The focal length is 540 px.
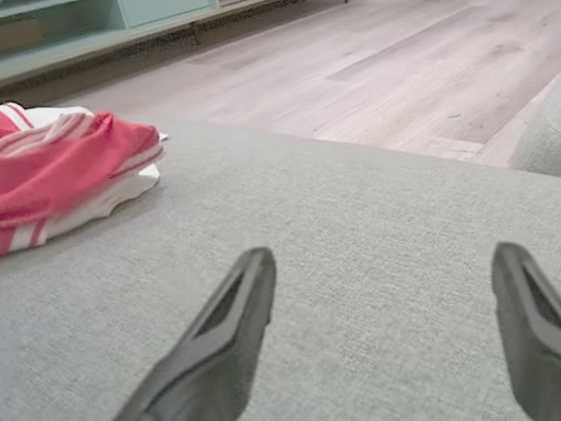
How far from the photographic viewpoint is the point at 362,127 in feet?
4.787

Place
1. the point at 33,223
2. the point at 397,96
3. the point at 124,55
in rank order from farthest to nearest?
the point at 124,55 → the point at 397,96 → the point at 33,223

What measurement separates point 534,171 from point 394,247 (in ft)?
1.014

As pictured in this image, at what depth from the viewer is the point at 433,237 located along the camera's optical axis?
29.2cm

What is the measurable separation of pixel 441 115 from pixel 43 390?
1355 mm

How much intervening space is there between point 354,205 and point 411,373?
5.96 inches

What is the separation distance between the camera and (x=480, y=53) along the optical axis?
188.0 centimetres

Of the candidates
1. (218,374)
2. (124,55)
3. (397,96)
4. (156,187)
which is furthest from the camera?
(124,55)

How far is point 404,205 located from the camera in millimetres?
334

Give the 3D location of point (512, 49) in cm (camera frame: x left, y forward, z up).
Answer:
(-84.3, 187.0, 59.2)

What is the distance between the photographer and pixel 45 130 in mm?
392

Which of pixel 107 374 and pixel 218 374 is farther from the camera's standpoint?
pixel 107 374

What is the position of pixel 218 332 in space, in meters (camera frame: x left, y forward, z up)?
(0.009, 0.087, -0.019)

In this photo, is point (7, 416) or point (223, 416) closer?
point (223, 416)

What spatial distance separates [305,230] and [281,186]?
0.072 metres

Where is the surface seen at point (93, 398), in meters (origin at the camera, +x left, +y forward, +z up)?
(0.077, 0.241, -0.079)

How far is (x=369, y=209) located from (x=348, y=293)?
88 millimetres

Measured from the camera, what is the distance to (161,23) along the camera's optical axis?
2272 mm

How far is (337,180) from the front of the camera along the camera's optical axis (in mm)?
383

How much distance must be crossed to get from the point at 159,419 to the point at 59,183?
31.1cm

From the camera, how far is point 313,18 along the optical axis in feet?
9.277

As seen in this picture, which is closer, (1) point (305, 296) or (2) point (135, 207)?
(1) point (305, 296)

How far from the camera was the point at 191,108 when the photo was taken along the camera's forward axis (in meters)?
1.820
